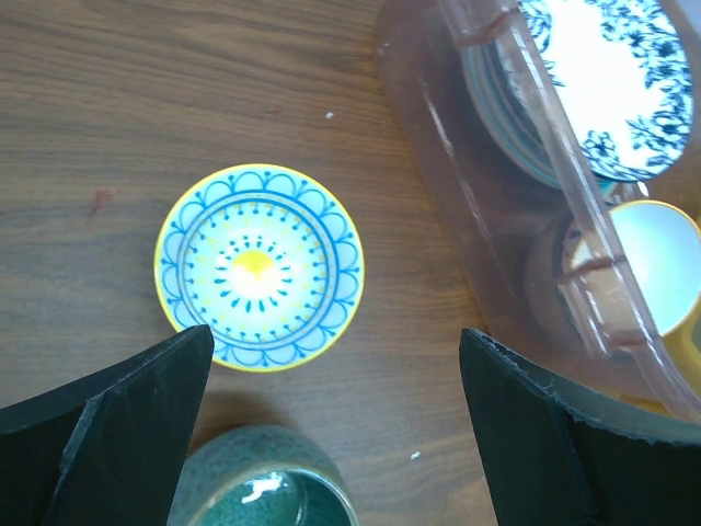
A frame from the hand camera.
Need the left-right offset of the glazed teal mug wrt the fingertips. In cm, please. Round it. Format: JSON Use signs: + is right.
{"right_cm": -5}

